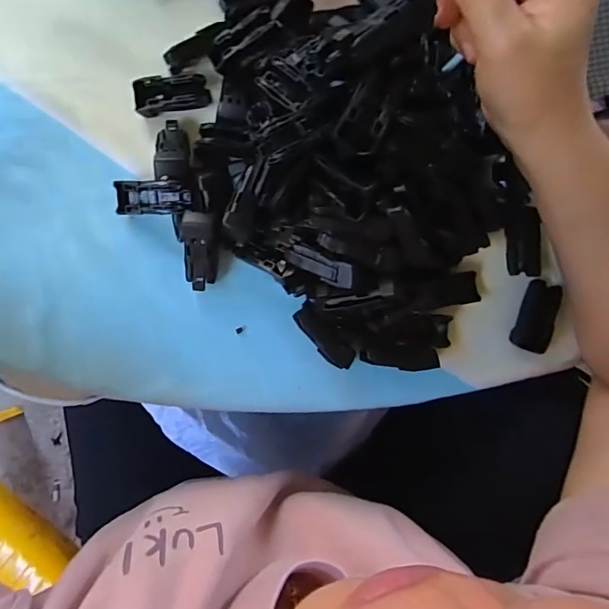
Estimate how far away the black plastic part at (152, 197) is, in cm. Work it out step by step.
Edge pixels: (116, 198), (191, 196)
Real size ≈ 4.6 cm
Size in pixels = sqrt((191 - 116)^2 + (198 - 196)^2) = 75 px
Focal length ≈ 460 px
Depth = focal length * real size / size in pixels = 460 * 4.6 / 75 = 28.2 cm
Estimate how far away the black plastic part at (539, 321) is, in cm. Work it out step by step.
Edge pixels: (546, 281), (522, 349)
Real size ≈ 4.7 cm
Size in pixels = sqrt((546 - 522)^2 + (349 - 281)^2) = 72 px
Depth = focal length * real size / size in pixels = 460 * 4.7 / 72 = 30.0 cm
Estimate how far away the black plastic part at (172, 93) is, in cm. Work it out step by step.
Edge pixels: (134, 102), (208, 88)
Real size ≈ 4.8 cm
Size in pixels = sqrt((208 - 134)^2 + (102 - 88)^2) = 75 px
Depth = focal length * real size / size in pixels = 460 * 4.8 / 75 = 29.4 cm
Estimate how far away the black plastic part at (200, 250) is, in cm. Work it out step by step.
Edge pixels: (195, 211), (203, 290)
Real size ≈ 4.8 cm
Size in pixels = sqrt((203 - 195)^2 + (290 - 211)^2) = 79 px
Depth = focal length * real size / size in pixels = 460 * 4.8 / 79 = 27.9 cm
